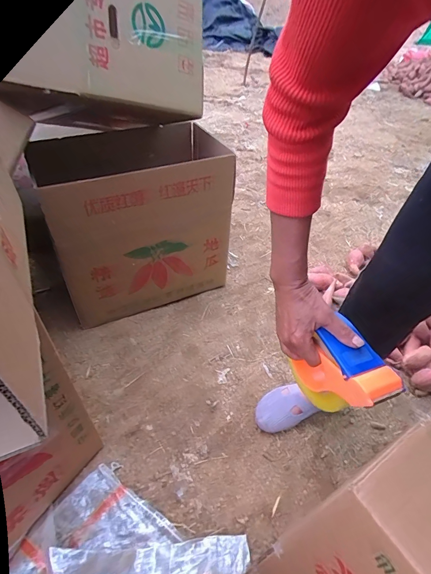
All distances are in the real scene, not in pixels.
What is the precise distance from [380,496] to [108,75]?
0.843 metres

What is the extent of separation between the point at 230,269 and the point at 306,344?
0.796m

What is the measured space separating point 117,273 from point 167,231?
0.603 ft

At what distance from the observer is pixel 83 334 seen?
3.301 ft

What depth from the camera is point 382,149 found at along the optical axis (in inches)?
92.96

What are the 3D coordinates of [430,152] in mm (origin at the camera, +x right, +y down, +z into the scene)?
(1472, -923, 2299)

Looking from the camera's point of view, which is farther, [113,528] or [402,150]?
[402,150]

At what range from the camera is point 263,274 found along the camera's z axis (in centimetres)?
123.9

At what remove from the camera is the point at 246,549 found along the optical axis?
2.018 feet

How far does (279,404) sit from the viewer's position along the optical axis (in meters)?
0.832

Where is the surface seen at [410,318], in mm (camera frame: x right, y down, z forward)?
(306, 50, 527)

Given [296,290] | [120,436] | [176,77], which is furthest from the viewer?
[176,77]

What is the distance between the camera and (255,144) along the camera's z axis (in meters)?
2.361

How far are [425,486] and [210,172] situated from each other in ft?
2.468

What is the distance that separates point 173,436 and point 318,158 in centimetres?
68.0

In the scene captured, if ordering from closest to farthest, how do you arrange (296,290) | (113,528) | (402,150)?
1. (296,290)
2. (113,528)
3. (402,150)

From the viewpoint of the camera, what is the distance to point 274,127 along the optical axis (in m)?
0.351

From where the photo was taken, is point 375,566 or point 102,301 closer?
point 375,566

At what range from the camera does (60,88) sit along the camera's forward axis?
0.595 meters

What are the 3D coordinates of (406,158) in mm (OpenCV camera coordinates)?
(1256, -842, 2205)

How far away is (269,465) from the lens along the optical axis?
765 mm

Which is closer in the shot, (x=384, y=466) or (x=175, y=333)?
(x=384, y=466)

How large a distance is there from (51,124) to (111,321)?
0.643m
